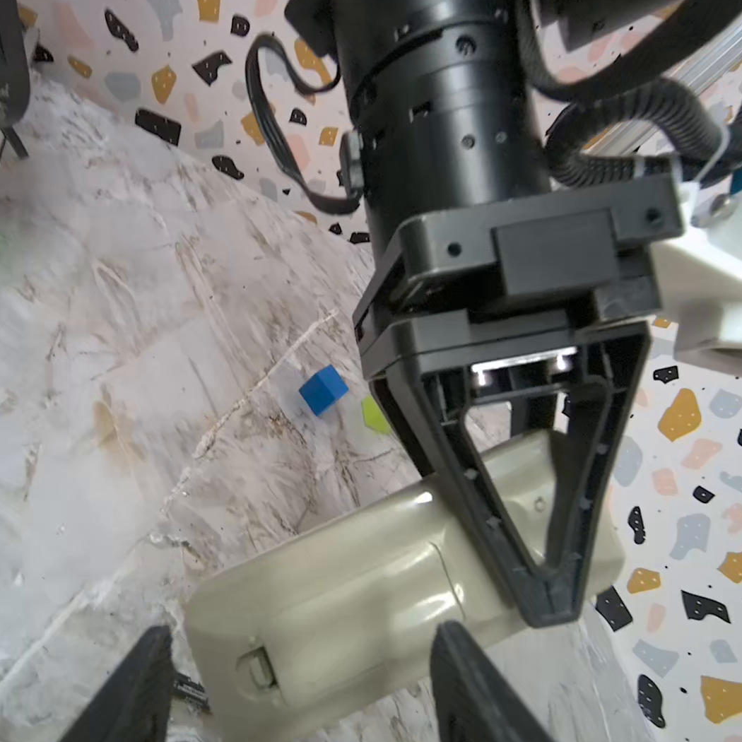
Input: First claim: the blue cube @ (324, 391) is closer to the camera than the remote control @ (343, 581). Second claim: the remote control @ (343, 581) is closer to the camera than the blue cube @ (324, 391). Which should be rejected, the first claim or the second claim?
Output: The first claim
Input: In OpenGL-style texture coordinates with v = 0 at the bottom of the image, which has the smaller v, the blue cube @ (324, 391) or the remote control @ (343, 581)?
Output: The remote control
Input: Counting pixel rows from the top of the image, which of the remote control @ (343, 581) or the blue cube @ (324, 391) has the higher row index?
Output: The remote control
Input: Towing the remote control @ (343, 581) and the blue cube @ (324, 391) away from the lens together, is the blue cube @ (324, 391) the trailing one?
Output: No
